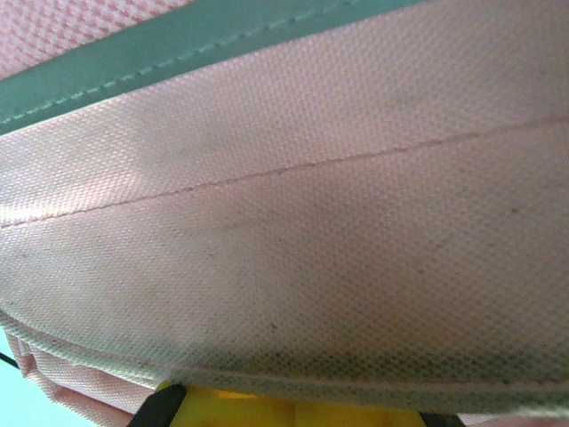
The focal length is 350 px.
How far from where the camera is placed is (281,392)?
0.060 meters

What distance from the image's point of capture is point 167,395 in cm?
6.0

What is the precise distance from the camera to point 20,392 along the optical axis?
8.04 inches

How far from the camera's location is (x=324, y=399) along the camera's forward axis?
0.191ft

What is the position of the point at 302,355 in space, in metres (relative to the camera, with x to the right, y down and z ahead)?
(0.004, 0.029, 0.073)

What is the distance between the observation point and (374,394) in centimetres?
5.9

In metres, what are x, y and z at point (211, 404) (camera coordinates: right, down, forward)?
(-0.012, 0.031, 0.059)

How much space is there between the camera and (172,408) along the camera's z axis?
57 mm

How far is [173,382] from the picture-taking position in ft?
0.211

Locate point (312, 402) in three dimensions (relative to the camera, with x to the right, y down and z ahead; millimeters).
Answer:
(5, 31, 58)

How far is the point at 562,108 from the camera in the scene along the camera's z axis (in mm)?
75

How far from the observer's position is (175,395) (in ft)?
0.198
